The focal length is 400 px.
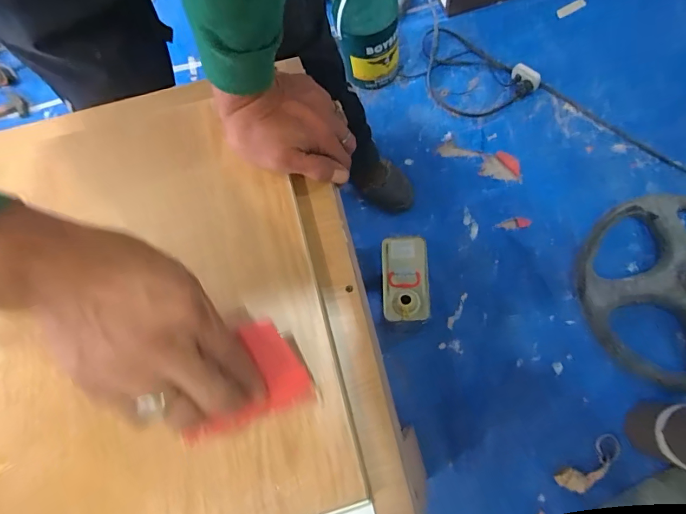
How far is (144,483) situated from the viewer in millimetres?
334

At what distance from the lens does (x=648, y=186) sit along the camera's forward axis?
1043mm

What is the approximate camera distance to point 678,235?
89.3 cm

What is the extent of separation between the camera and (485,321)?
0.963 metres

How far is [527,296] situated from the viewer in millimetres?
971

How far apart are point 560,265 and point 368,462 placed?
0.850 meters

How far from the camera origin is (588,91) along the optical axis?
114.7cm

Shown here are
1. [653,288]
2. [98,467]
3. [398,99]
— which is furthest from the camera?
[398,99]

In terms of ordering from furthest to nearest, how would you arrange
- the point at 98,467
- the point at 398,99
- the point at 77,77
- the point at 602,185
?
the point at 398,99 → the point at 602,185 → the point at 77,77 → the point at 98,467

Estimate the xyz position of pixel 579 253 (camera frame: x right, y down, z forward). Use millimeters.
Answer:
(614, -9, 985)

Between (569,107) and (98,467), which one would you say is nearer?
(98,467)

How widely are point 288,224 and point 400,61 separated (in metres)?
1.024

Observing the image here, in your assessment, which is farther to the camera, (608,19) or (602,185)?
(608,19)

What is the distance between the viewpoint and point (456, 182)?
1078mm

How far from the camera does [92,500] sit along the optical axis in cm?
33.6

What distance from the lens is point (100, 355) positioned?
0.260 metres

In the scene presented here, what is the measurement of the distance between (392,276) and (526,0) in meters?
1.101

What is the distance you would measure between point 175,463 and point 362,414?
151 millimetres

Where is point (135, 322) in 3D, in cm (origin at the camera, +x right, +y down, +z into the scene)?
(-12.5, 4.0, 26.3)

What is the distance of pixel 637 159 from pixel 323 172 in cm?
104.1

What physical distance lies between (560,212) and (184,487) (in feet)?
3.428

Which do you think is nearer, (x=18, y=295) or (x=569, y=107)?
(x=18, y=295)

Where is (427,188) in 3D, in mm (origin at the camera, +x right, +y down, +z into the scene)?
(236, -188, 1090)
